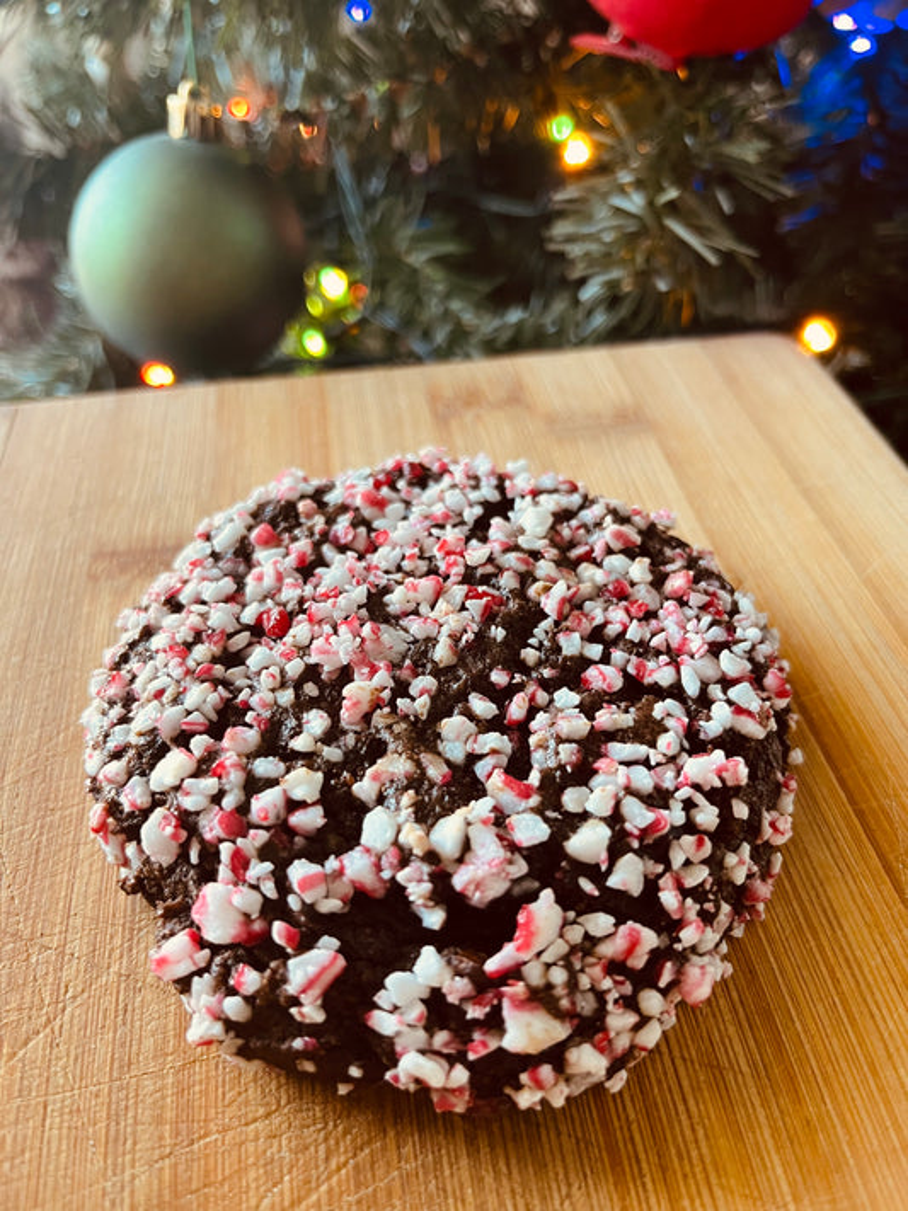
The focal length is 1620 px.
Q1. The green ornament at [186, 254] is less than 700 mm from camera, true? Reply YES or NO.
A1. YES

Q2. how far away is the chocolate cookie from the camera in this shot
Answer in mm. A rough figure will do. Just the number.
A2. 244

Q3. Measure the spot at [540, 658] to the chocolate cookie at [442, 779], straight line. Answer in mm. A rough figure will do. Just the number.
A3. 29

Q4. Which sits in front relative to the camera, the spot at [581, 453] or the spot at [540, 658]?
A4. spot at [540, 658]

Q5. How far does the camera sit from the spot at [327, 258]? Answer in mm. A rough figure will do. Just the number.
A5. 410

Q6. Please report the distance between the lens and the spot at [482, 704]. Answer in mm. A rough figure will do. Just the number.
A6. 253

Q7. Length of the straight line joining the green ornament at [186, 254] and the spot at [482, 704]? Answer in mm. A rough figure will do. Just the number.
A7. 144

